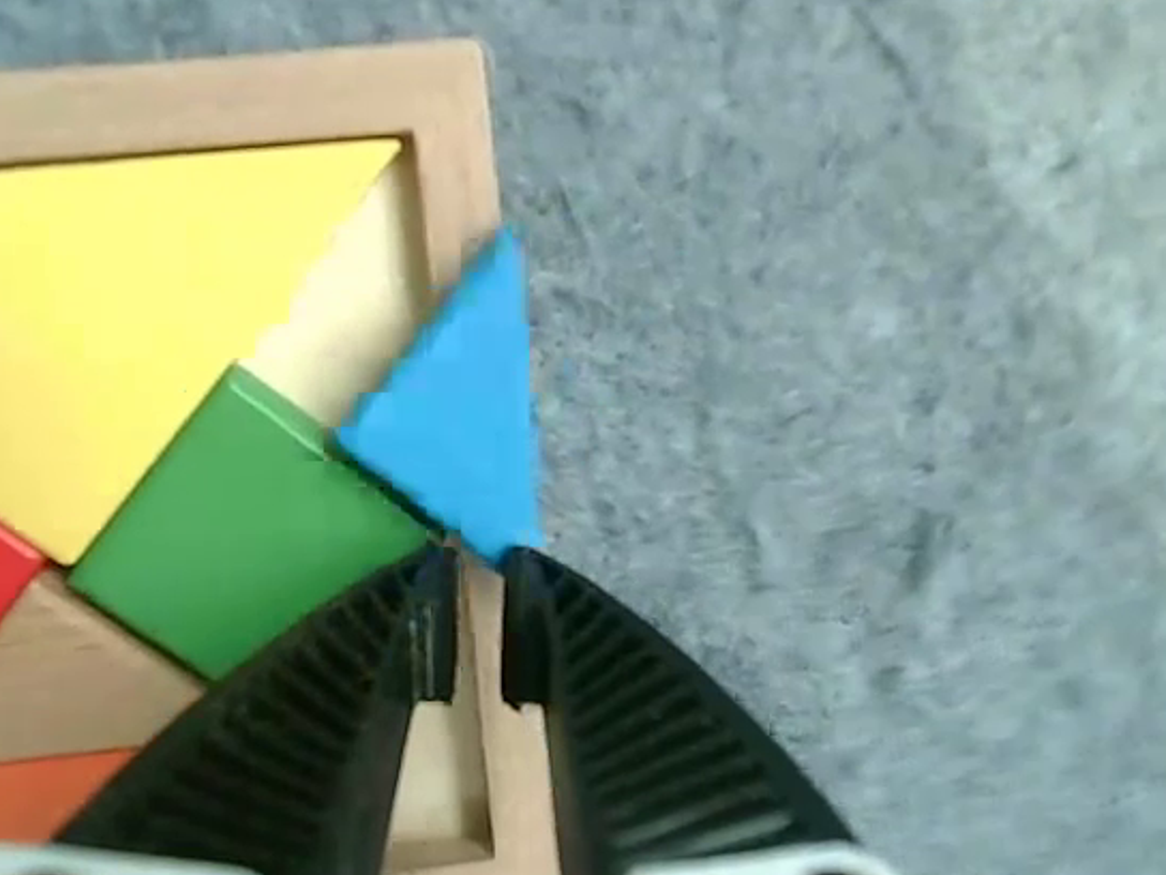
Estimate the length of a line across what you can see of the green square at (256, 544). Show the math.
Actual size ≈ 3.5 cm
Endpoints: (170, 655), (329, 453)
Size in the image = √((329 - 170)² + (655 - 453)²) = 257 px
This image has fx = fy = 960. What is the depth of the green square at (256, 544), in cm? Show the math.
Distance = focal length · actual size / size in the image = 960 · 3.5 / 257 = 13.1 cm
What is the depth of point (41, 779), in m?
0.130
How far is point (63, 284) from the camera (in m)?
0.117
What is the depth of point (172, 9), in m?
0.121
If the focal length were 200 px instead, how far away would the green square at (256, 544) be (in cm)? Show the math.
Distance = focal length · actual size / size in the image = 200 · 3.5 / 257 = 2.7 cm
